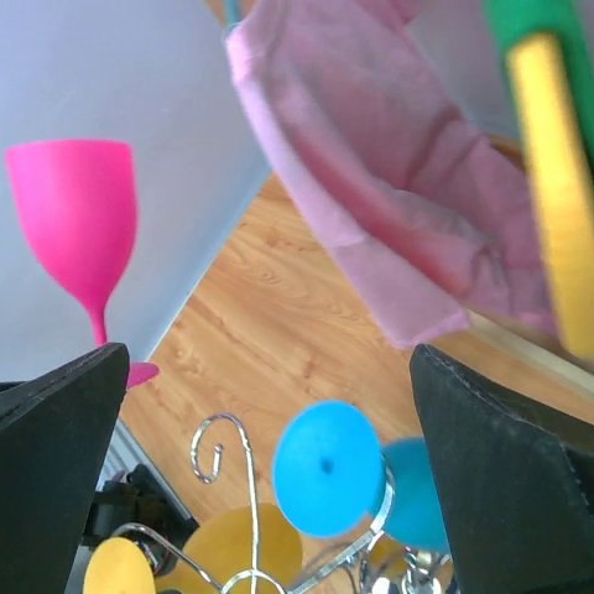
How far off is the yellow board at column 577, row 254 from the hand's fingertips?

approx 9.7 cm

